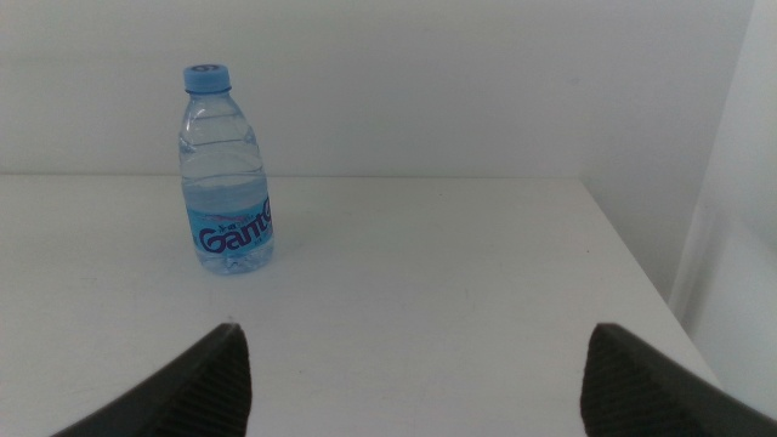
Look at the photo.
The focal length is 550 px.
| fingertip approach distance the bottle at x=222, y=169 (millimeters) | 306 |
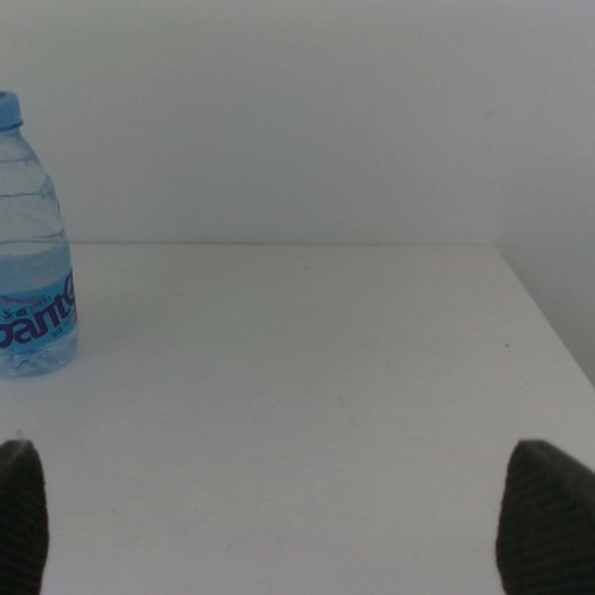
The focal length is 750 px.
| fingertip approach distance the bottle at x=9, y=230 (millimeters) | 305 |
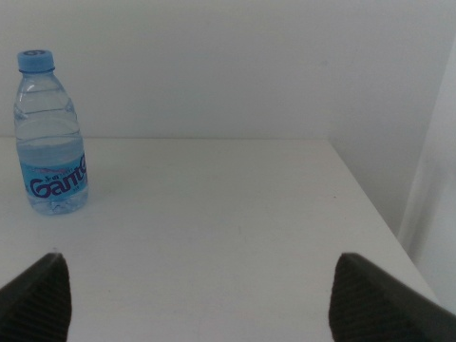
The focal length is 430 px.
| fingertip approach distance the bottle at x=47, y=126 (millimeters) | 305 |
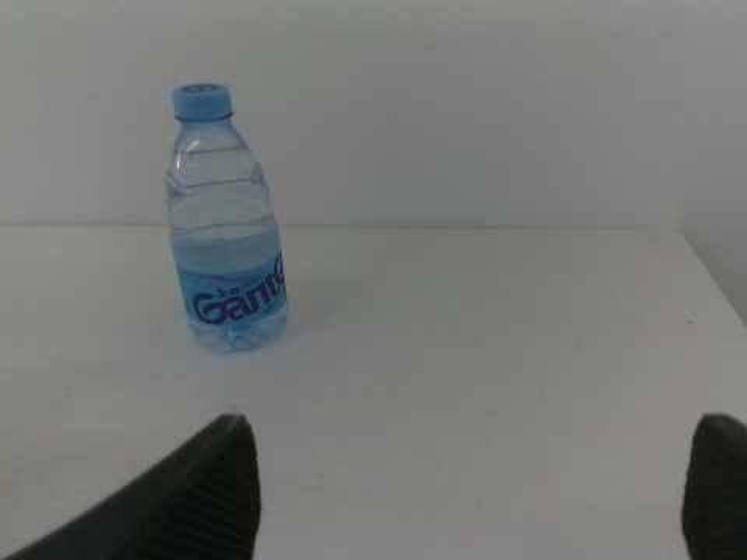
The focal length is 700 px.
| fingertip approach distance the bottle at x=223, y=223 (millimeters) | 306 |
